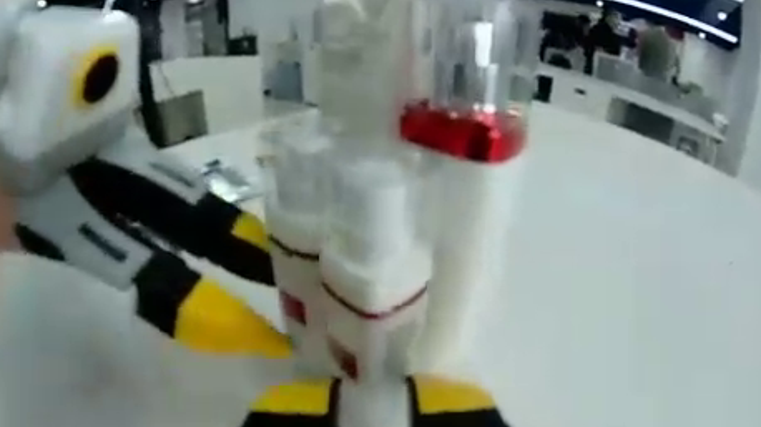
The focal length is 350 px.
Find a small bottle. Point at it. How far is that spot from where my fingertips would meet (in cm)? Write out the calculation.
Where the fingertips would meet: at (401, 368), depth ≈ 12.8 cm
Small bottle: at (374, 258), depth ≈ 9.5 cm
Ahead = object depth - fingertip depth = 9.5 - 12.8 = -3.3 cm
Right of the fingertips ≈ -1.1 cm
Down from the fingertips ≈ -4.7 cm
Straight-line distance = √(ahead² + right² + down²) = √((-3.3)² + (-1.1)² + (-4.7)²) = 5.8 cm
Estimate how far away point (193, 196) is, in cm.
15.5
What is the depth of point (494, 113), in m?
0.095
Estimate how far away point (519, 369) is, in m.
0.171
